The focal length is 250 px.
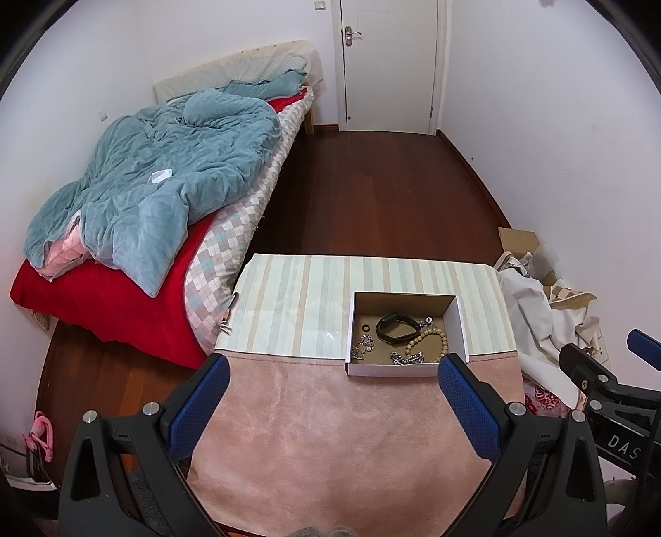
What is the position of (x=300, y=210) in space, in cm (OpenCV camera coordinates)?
(-17.4, -38.3, 134.9)

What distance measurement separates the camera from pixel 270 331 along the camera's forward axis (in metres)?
0.447

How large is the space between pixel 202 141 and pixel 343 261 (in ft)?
2.811

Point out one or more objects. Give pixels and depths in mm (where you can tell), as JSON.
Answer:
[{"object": "small black ring", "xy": [364, 329]}, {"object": "silver chain", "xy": [408, 359]}, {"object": "white cardboard box", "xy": [459, 328], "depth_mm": 362}, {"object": "black wristband", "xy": [395, 329], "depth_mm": 435}, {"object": "blue duvet", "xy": [213, 151], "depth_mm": 713}, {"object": "pink cloth", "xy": [331, 430], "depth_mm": 340}]

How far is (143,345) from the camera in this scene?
23.62 inches

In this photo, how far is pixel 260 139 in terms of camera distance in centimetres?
79.4

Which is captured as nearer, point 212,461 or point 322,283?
point 212,461

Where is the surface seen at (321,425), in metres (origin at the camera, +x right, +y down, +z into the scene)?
(-0.017, 0.222, 0.345)

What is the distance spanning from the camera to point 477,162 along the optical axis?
4.607 feet

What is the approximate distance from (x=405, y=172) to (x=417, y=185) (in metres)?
0.173

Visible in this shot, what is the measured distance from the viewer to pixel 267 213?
1.349 meters

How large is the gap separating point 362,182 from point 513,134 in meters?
0.982

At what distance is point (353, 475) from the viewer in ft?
0.961

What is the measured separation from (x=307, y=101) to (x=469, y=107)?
1163mm

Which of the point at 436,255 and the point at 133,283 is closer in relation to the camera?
the point at 133,283

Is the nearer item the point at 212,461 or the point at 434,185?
the point at 212,461

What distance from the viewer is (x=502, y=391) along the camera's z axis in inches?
13.54

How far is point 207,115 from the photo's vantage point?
98.3 cm
